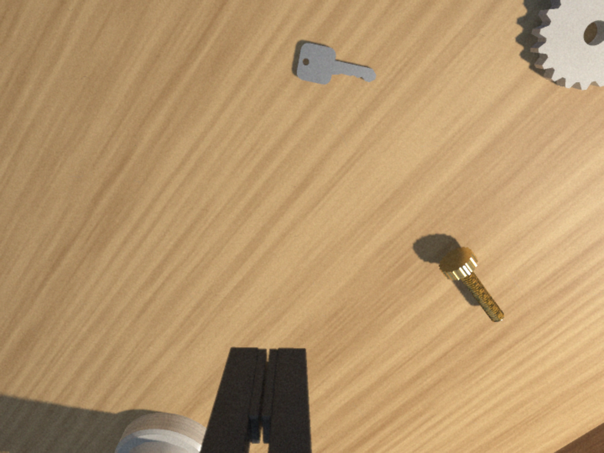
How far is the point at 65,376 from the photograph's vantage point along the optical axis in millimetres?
364

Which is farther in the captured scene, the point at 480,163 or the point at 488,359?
the point at 488,359

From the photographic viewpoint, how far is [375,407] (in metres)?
0.360

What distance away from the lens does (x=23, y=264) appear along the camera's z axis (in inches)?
12.60

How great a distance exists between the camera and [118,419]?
0.383m

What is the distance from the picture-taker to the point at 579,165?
267 millimetres

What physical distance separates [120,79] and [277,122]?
0.098 meters

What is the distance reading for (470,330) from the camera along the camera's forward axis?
12.70 inches

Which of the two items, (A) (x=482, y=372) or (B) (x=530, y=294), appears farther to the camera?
(A) (x=482, y=372)

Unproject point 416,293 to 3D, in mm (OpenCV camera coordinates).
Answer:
(83, 48, 312)

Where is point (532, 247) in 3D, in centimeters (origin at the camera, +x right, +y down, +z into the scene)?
(15.6, 1.4, 29.2)

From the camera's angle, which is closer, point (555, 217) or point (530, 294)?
point (555, 217)

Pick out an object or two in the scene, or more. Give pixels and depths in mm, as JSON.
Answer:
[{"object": "gear", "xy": [570, 44], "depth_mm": 231}, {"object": "key", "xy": [327, 65], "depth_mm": 248}, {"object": "bolt", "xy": [463, 269], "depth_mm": 275}]

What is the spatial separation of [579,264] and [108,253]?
1.083 ft

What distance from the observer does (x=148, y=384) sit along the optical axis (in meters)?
0.363

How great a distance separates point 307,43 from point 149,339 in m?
0.250

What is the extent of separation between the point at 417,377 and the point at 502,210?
0.490 feet

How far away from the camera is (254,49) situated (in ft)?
0.820
